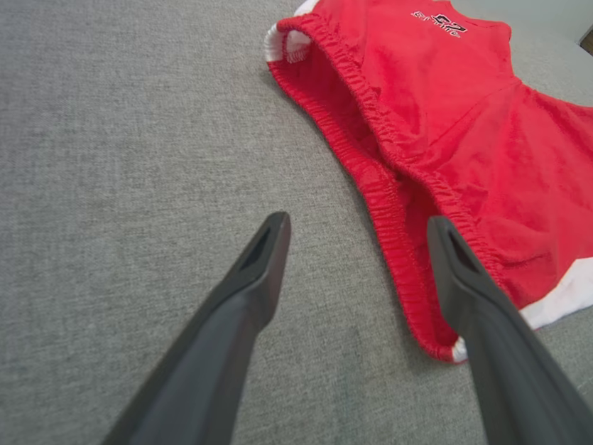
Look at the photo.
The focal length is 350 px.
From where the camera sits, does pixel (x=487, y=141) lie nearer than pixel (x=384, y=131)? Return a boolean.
False
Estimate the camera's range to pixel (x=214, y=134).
6.6 inches
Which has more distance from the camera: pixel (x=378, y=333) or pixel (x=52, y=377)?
Pixel (x=378, y=333)
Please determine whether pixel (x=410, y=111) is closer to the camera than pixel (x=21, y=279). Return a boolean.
False
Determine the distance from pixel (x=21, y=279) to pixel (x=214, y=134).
3.6 inches
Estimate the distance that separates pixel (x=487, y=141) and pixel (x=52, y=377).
8.9 inches
